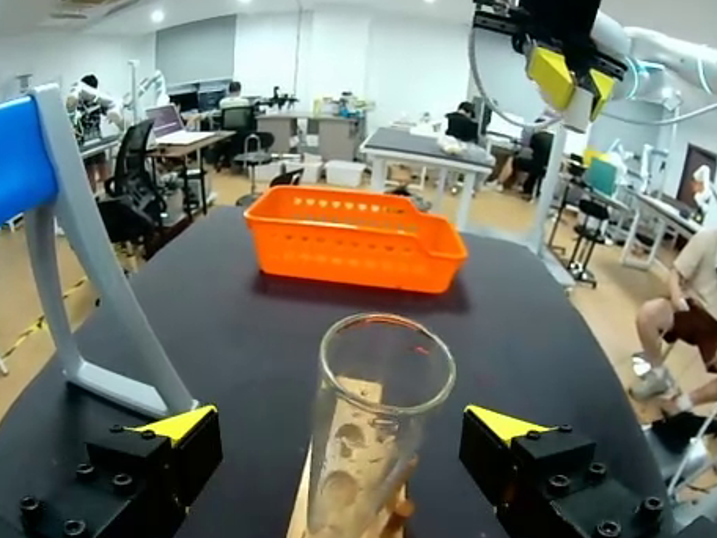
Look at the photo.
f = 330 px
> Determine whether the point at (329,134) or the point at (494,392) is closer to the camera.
the point at (494,392)
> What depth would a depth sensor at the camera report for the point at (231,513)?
6.9 inches
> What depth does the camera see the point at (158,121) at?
66.3 inches
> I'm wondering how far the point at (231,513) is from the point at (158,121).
86.9 inches
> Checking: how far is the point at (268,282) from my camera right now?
17.1 inches
